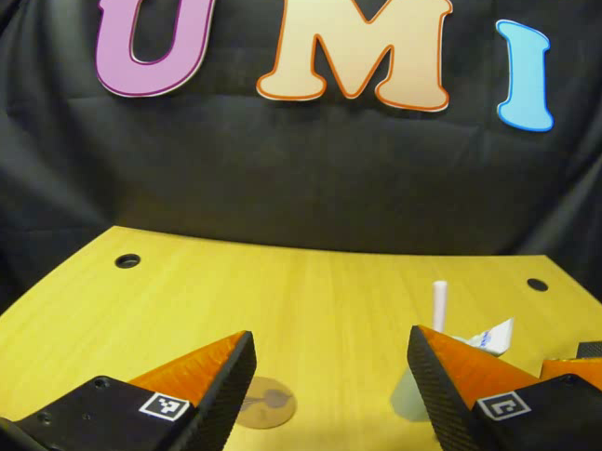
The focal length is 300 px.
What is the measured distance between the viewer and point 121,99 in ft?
1.489

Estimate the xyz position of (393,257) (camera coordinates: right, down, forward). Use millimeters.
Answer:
(200, 81, 626)

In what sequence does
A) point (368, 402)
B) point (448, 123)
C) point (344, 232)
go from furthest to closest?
point (344, 232), point (448, 123), point (368, 402)

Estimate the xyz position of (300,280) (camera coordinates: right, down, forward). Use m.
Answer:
(-0.003, 0.113, 0.531)

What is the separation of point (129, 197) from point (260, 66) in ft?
1.341

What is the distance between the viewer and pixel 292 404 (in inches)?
11.34

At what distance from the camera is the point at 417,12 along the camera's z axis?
0.373 m

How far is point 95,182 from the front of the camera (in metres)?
0.549

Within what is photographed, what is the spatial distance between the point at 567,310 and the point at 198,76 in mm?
881

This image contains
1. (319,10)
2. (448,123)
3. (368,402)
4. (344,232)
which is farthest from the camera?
(344,232)

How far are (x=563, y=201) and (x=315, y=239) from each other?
26.38 inches

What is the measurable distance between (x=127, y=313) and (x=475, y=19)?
0.859 metres

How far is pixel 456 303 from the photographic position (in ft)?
1.533

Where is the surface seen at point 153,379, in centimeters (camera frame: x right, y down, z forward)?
(-5.9, 6.9, 9.2)

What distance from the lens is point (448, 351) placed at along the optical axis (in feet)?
0.367

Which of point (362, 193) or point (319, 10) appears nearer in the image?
point (319, 10)

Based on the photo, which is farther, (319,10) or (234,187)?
(234,187)

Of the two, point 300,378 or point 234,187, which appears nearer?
point 300,378

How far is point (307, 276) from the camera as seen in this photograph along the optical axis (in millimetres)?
544

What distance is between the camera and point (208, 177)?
549 mm

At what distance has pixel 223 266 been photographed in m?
0.549

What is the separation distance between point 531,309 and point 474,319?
0.145 meters

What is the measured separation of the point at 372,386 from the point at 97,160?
0.681 meters
